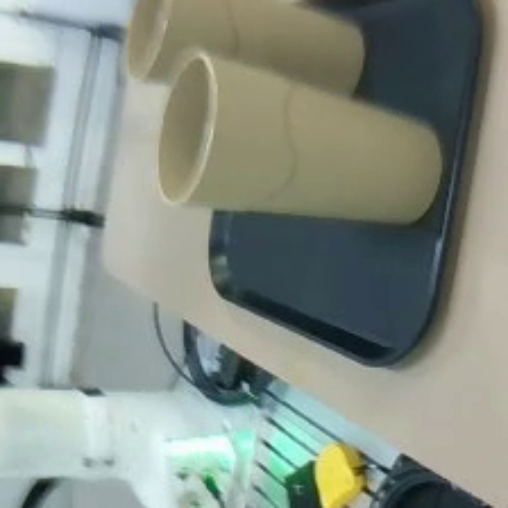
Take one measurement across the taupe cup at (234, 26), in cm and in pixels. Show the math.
Real size ≈ 16.5 cm
Opposite edges: (131, 19), (360, 35)
Size in the image = √((360 − 131)² + (35 − 19)²) = 230 px
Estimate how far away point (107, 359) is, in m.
3.883
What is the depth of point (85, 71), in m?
4.044
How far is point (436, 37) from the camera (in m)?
0.501
